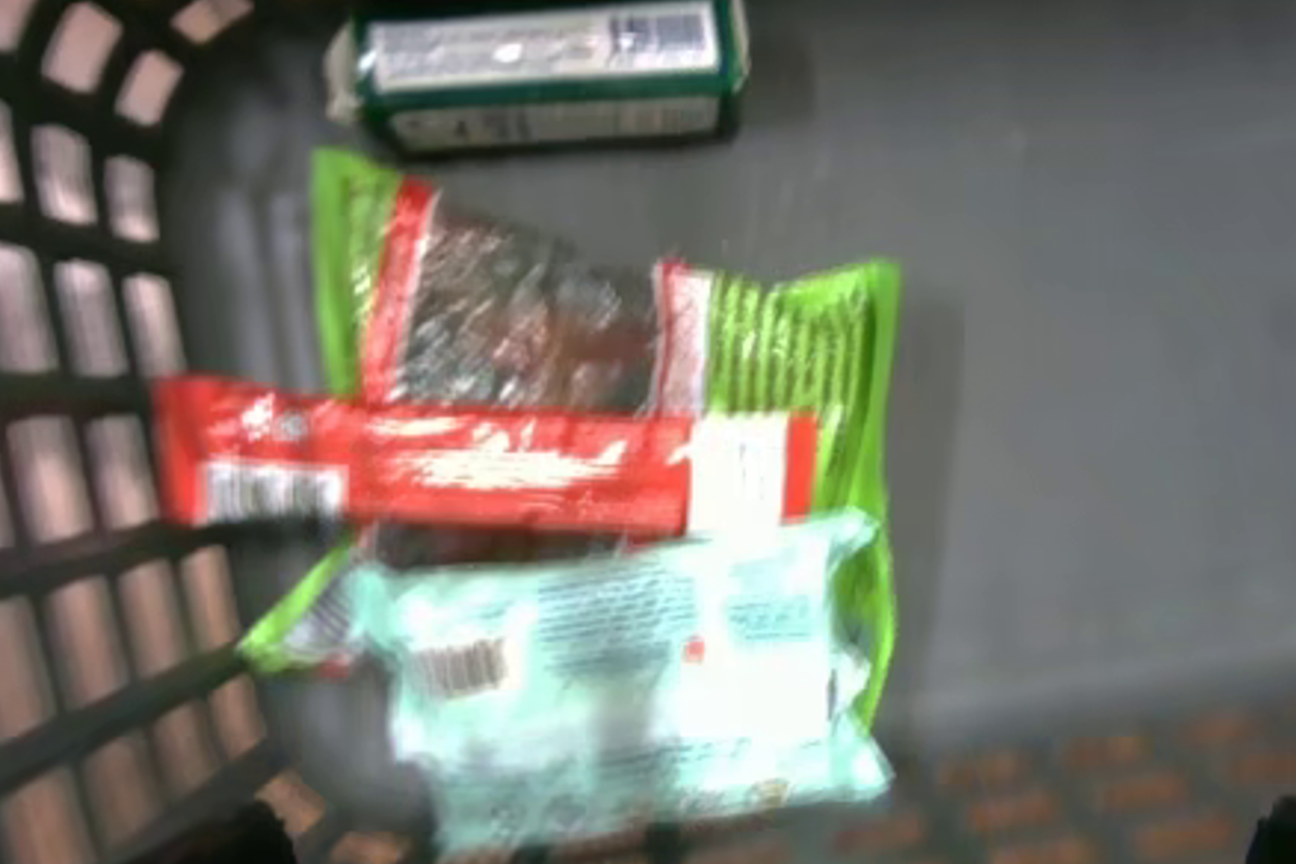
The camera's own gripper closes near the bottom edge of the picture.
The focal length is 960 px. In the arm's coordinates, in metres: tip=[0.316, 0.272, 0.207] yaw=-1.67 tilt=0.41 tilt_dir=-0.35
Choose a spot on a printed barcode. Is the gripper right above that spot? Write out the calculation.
Printed barcode: at (252, 492)
Going straight down, the gripper lands at: (711, 611)
Error right in the picture ~ -0.109 m
Error up in the picture ~ 0.028 m
Picture right, in the arm's axes = (cos(yaw), sin(yaw)) = (cos(-1.67), sin(-1.67)) = (-0.099, -0.995)
Picture up, in the arm's axes = (-sin(yaw), cos(yaw)) = (0.995, -0.099)
Move = error right * picture right + error up * picture up = -0.109 * (-0.099, -0.995) + 0.028 * (0.995, -0.099) = (0.039, 0.106) m
New position = tip + move = (0.316, 0.272) + (0.039, 0.106) = (0.355, 0.378) m
Length of the move = sqrt(0.039**2 + 0.106**2) = 0.113 m
Lined up (within 0.02 m)? 0.113 >= 0.02, so no
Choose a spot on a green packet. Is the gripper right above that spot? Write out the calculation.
Green packet: at (628, 687)
Going straight down, the gripper lands at: (711, 611)
Error right in the picture ~ -0.020 m
Error up in the picture ~ -0.019 m
Picture right, in the arm's axes = (cos(yaw), sin(yaw)) = (cos(-1.67), sin(-1.67)) = (-0.099, -0.995)
Picture up, in the arm's axes = (-sin(yaw), cos(yaw)) = (0.995, -0.099)
Move = error right * picture right + error up * picture up = -0.020 * (-0.099, -0.995) + (-0.019) * (0.995, -0.099) = (-0.017, 0.022) m
New position = tip + move = (0.316, 0.272) + (-0.017, 0.022) = (0.299, 0.294) m
Length of the move = sqrt((-0.017)**2 + 0.022**2) = 0.028 m
Lined up (within 0.02 m)? 0.028 >= 0.02, so no
